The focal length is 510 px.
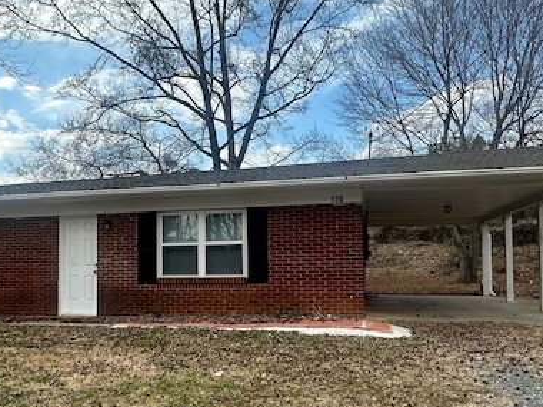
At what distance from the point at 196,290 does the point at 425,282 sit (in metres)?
12.8

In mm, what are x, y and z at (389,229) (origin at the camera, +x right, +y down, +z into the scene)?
(5835, 1336, 26171)

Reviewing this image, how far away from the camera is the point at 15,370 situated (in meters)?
5.06

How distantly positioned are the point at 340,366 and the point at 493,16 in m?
16.5

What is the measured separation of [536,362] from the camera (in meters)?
5.84

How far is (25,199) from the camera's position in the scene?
29.2ft

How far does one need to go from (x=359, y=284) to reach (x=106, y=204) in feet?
15.3

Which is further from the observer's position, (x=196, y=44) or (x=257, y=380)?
(x=196, y=44)

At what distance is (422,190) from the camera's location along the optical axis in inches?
357

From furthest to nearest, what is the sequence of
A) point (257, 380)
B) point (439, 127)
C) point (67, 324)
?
point (439, 127)
point (67, 324)
point (257, 380)

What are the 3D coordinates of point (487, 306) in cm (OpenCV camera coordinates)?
(471, 227, 1148)

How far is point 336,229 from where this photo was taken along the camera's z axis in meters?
8.54

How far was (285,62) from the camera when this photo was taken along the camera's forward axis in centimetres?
2273

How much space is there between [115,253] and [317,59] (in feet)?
51.0

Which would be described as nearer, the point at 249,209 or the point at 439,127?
the point at 249,209

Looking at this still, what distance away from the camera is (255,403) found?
161 inches

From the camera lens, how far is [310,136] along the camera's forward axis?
2281cm

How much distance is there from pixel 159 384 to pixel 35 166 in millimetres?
20760

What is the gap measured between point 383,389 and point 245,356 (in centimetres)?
174

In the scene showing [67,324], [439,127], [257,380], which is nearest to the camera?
[257,380]

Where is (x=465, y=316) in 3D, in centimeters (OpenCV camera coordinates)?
(353, 209, 958)

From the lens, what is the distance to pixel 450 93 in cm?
1902

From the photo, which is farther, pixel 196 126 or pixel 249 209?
pixel 196 126
